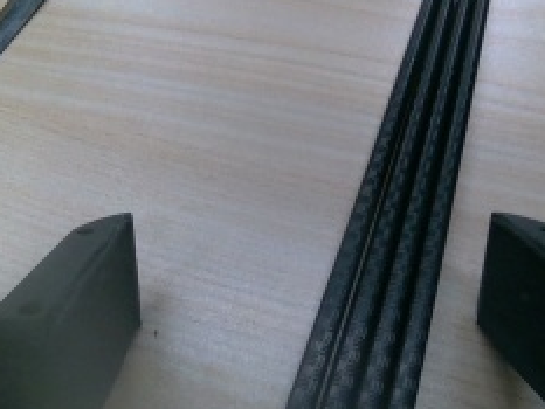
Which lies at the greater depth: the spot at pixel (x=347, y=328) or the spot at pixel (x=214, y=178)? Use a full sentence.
Ranking the spot at pixel (x=347, y=328) and the spot at pixel (x=214, y=178) by depth, the farther comes out as the spot at pixel (x=214, y=178).

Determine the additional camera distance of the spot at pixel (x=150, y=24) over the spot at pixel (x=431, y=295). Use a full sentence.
The depth gap between the spot at pixel (x=431, y=295) and the farther spot at pixel (x=150, y=24) is 4.5 cm.

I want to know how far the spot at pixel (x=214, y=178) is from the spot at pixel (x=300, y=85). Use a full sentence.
The 3D distance between the spot at pixel (x=214, y=178) and the spot at pixel (x=300, y=85) comes to 3.7 cm.

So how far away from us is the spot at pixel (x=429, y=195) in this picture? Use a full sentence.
The distance from the camera to the spot at pixel (x=429, y=195) is 11.7 cm.

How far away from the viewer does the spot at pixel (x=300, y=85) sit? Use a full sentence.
The distance from the camera to the spot at pixel (x=300, y=85) is 13.8 cm.

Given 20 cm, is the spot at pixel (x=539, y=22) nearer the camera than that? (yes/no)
Yes.

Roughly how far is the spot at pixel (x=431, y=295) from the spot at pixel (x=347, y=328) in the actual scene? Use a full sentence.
As the crow flies, the spot at pixel (x=431, y=295) to the spot at pixel (x=347, y=328) is 1.9 cm.

